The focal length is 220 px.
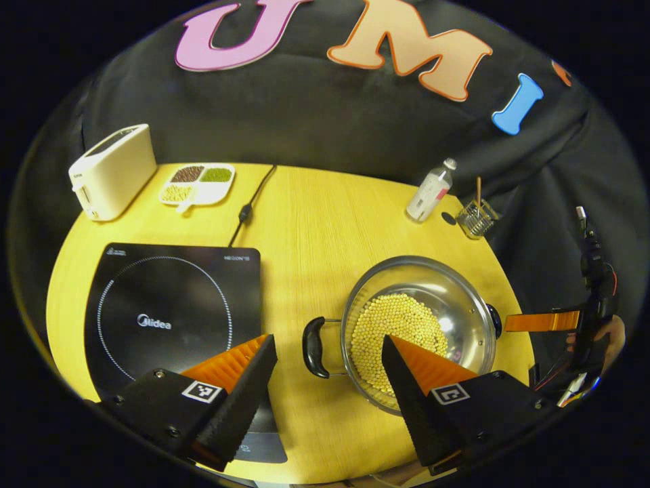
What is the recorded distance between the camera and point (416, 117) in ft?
1.31

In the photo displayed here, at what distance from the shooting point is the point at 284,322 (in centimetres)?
26.6

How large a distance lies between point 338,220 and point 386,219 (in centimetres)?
11.4

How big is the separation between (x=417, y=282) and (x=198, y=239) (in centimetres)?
36.4

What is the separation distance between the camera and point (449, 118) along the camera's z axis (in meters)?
0.39

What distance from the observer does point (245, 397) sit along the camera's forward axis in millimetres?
73

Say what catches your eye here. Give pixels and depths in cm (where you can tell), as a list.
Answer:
- bottle [430,190]: 39.4 cm
- white toaster [114,169]
- black induction cooktop [175,318]: 19.1 cm
- wire basket [477,218]
- steel pot [469,308]: 27.0 cm

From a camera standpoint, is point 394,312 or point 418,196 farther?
point 418,196

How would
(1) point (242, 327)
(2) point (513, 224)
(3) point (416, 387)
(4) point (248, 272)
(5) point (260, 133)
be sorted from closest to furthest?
(3) point (416, 387)
(1) point (242, 327)
(4) point (248, 272)
(5) point (260, 133)
(2) point (513, 224)

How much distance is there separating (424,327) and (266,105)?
0.56 metres

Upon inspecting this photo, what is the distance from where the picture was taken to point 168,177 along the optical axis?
1.354 feet

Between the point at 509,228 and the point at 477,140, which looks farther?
the point at 509,228

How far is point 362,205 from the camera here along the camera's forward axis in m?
0.48

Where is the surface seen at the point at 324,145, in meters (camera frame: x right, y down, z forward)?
(-0.002, -0.269, 0.472)

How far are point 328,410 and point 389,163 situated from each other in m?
0.61

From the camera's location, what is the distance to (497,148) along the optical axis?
0.43 m

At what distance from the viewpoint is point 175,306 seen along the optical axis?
0.658ft

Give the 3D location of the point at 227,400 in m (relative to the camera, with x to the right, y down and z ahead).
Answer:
(-0.043, 0.076, 0.062)
